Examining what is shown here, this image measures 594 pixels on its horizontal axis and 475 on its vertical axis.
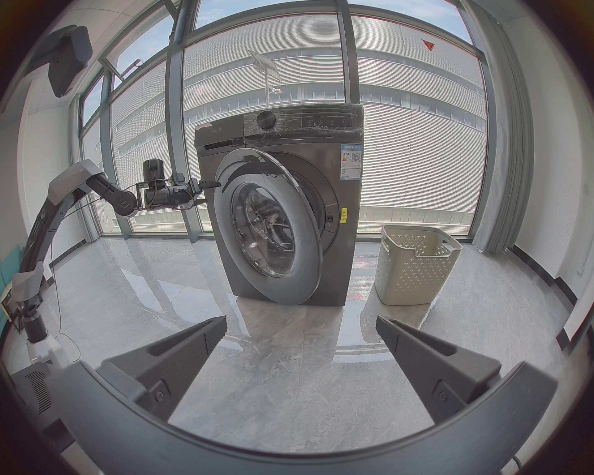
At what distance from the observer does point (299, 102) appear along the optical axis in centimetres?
97.9

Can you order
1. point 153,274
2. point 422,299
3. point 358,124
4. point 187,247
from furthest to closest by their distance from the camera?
point 187,247, point 153,274, point 422,299, point 358,124

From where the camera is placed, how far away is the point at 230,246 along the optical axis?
0.631 metres

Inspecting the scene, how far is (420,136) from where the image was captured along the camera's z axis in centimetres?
93.2

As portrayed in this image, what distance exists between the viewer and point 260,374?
0.471 m

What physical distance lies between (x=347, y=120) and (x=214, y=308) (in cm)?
100.1

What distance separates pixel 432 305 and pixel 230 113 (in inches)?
75.58

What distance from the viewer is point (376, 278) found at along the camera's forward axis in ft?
2.695

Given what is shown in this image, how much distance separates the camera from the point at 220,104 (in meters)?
1.011

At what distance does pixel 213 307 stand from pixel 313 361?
0.575 metres

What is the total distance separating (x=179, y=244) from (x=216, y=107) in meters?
1.356

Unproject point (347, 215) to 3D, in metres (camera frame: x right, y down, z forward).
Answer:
(0.169, -0.073, 0.532)

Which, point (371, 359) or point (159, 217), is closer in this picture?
point (371, 359)

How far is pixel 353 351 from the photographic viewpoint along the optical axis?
53.8 centimetres

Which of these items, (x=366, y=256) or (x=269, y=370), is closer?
(x=269, y=370)

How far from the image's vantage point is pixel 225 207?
558mm

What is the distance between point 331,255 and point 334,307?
320 millimetres

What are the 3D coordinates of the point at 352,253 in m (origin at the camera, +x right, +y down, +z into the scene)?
(0.210, 0.062, 0.594)

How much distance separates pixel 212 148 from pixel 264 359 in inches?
32.11

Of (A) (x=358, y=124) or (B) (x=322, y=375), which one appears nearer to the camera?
(A) (x=358, y=124)

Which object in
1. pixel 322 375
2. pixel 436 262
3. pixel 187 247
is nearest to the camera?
pixel 322 375

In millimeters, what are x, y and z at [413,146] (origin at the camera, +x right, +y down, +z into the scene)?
(904, -708, 979)

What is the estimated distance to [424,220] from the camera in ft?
4.151
